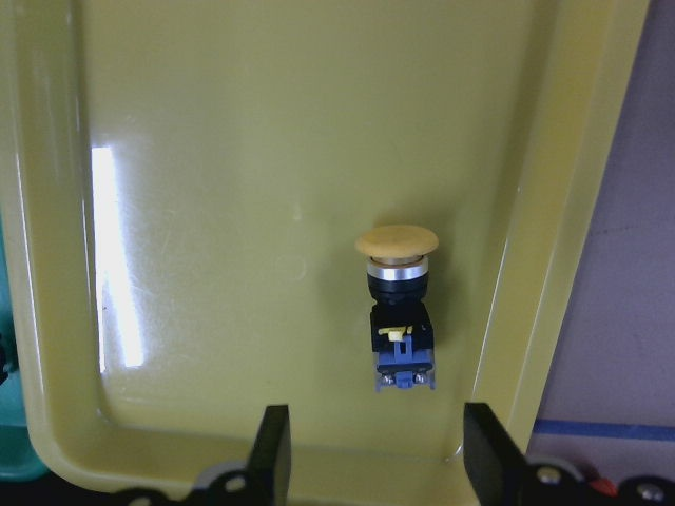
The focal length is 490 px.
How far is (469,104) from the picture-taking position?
0.226 m

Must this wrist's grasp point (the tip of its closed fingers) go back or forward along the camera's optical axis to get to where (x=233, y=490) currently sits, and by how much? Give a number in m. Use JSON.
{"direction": "back", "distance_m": 0.054}

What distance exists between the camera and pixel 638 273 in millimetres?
252

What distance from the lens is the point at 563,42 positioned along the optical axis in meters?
0.213

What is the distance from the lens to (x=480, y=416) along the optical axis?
142mm

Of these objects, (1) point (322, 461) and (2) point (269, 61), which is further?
(1) point (322, 461)

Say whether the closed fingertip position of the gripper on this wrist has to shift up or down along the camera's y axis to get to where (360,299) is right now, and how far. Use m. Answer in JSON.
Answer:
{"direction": "up", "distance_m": 0.033}

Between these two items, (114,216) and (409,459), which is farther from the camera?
(409,459)

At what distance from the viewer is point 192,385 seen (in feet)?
0.924

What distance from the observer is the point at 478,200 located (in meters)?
0.240

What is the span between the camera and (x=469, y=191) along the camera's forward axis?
239 millimetres

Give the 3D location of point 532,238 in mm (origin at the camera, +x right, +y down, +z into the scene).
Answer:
(91, -7, 232)

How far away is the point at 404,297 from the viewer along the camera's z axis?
0.740ft

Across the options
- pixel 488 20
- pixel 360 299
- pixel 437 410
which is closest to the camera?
pixel 488 20

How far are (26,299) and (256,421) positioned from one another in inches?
5.44

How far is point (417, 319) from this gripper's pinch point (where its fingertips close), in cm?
7.7

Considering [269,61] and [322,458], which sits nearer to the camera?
[269,61]

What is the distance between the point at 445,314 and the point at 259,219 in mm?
109

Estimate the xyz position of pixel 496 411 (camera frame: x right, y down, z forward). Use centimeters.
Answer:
(8.3, 8.4, 26.0)

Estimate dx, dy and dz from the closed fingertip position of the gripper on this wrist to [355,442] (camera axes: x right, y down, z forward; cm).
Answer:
(-0.2, 5.5, 13.1)

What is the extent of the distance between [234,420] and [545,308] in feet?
0.604

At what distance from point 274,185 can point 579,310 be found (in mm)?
173

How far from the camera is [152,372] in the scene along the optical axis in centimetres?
27.9

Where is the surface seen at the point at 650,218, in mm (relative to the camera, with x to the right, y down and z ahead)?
(154, -17, 243)

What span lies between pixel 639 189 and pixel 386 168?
12.4 centimetres

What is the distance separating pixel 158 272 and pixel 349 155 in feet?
0.387

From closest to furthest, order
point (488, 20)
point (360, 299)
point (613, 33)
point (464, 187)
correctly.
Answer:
point (613, 33), point (488, 20), point (464, 187), point (360, 299)
